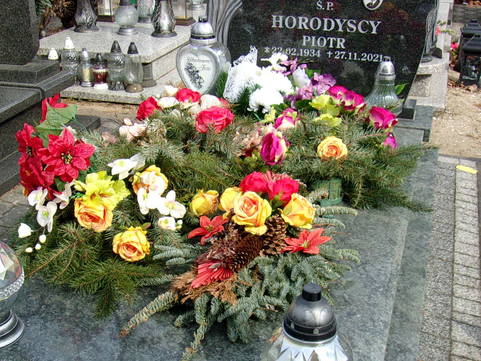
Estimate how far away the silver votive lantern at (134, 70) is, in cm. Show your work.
Endpoints: (133, 42), (133, 92)
Actual size ≈ 30.9 cm
Size in pixels = 92 − 42 = 50 px
Focal length ≈ 690 px
Depth = focal length × actual size / size in pixels = 690 × 30.9 / 50 = 426.4 cm
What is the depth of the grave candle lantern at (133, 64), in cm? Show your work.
Endpoints: (133, 41), (133, 92)
Actual size ≈ 31.3 cm
Size in pixels = 92 − 41 = 51 px
Depth = focal length × actual size / size in pixels = 690 × 31.3 / 51 = 423.5 cm
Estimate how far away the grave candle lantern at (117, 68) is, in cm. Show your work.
Endpoints: (115, 40), (116, 90)
Actual size ≈ 31.6 cm
Size in pixels = √((116 − 115)² + (90 − 40)²) = 50 px
Depth = focal length × actual size / size in pixels = 690 × 31.6 / 50 = 436.1 cm
